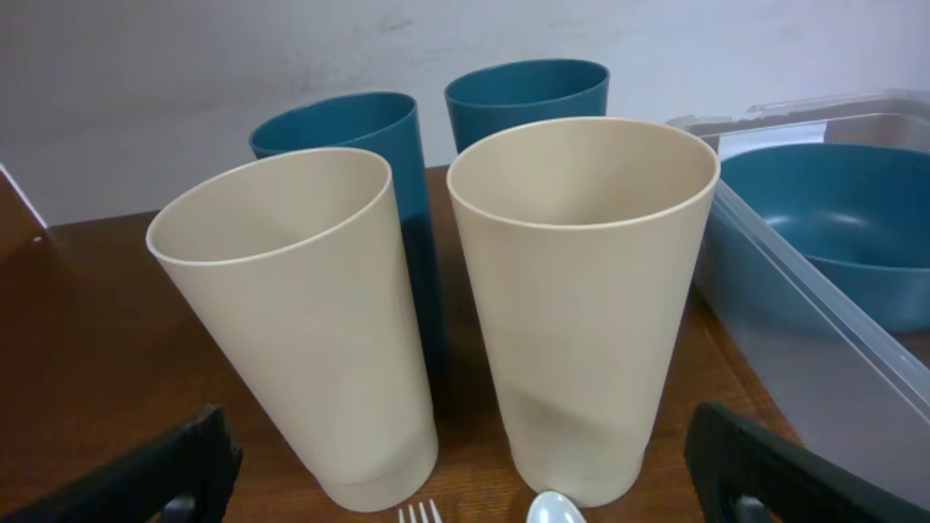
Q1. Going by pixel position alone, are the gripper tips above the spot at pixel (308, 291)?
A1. no

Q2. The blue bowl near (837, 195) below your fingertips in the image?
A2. no

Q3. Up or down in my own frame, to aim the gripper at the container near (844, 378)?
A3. down

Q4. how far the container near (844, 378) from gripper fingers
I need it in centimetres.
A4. 17.6

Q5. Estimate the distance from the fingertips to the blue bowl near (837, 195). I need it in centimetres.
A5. 41.2

